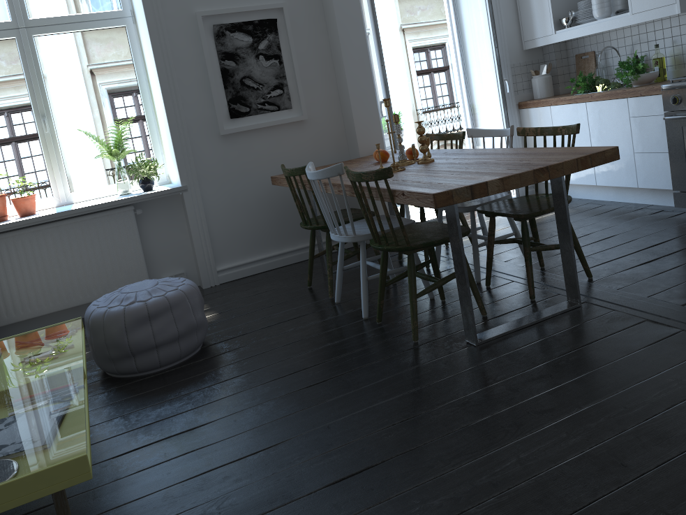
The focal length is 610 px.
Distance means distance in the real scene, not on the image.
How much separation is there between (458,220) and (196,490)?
1.41m

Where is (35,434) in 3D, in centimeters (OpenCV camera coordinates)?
(-421, 239, 876)

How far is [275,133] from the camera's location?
4599 millimetres

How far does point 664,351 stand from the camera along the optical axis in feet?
7.82

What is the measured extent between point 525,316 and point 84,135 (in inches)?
135

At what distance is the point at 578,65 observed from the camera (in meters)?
5.32

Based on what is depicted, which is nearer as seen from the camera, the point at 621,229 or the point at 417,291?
the point at 417,291

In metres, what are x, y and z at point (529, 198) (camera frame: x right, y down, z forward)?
(1.03, -0.32, 3.37)

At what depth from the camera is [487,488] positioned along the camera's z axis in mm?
1812

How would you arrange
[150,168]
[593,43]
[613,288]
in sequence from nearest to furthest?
[613,288], [150,168], [593,43]

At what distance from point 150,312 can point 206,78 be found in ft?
6.60

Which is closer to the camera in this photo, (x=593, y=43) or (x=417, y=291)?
(x=417, y=291)

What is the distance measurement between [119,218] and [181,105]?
89 cm

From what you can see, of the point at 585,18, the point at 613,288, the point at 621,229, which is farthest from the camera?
the point at 585,18

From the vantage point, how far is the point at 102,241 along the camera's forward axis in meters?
4.26

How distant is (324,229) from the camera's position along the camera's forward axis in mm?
3732

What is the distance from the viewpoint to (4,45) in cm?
421

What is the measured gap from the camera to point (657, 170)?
14.3 ft

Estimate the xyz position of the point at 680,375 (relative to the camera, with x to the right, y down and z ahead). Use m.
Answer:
(1.17, 0.41, 2.19)

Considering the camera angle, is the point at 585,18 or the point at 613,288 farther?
the point at 585,18

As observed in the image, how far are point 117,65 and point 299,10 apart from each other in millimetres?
1444

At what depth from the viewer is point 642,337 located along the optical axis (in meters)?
2.53

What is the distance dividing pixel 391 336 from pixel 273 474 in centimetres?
109
